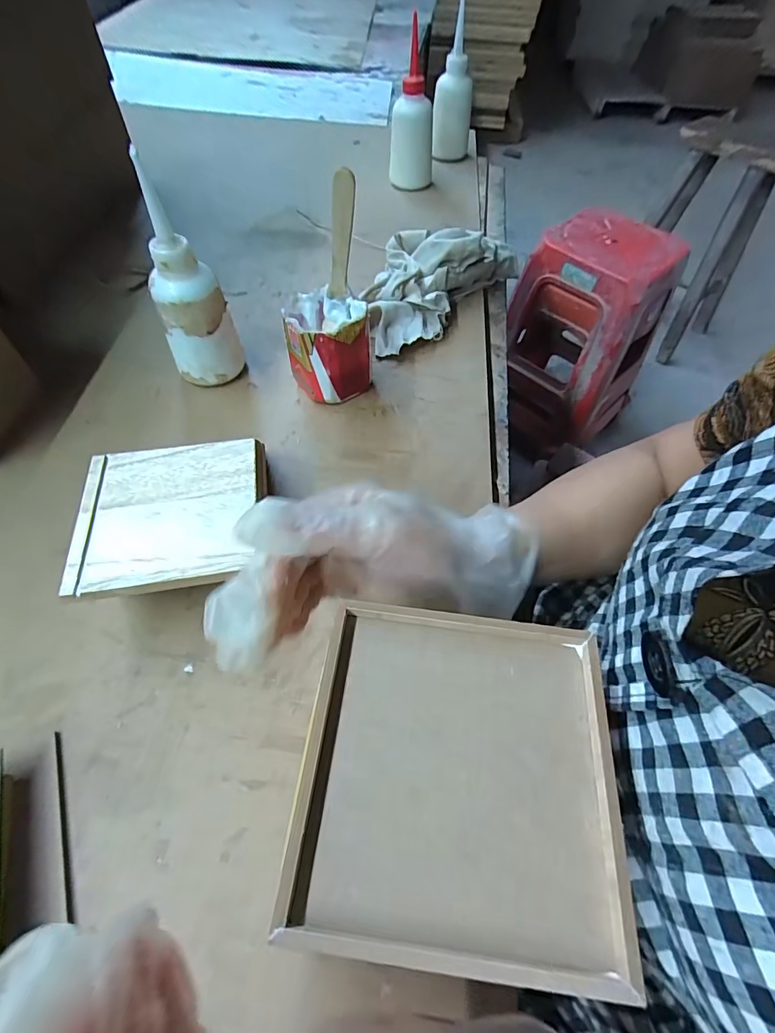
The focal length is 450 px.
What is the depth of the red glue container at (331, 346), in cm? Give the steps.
Endpoints: (324, 288), (324, 404)
Real span ≈ 10.5 cm
Apparent span = 404 - 288 = 116 px
Distance = focal length × real span / apparent span = 450 × 10.5 / 116 = 40.7 cm
